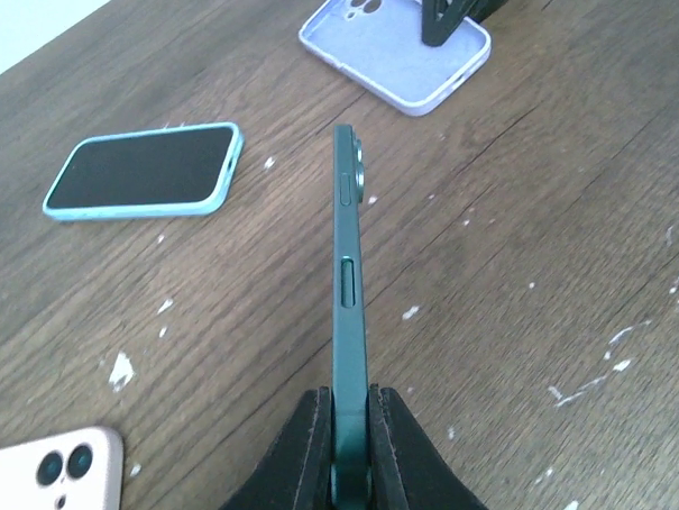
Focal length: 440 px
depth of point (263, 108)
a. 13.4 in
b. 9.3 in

a

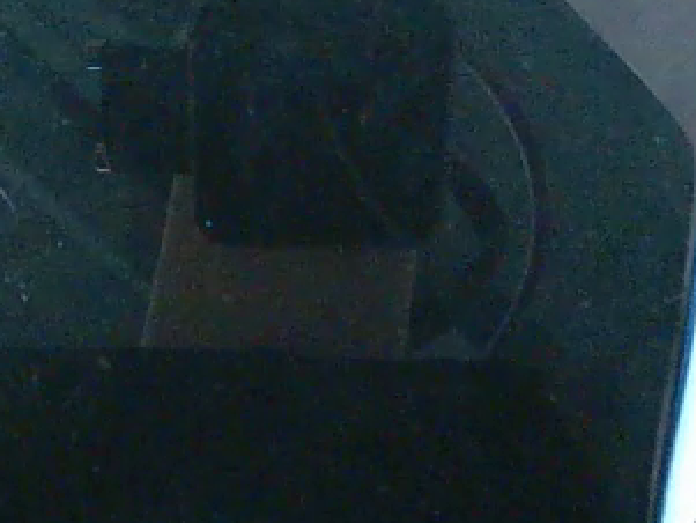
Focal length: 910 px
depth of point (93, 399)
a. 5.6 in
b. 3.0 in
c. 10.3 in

b

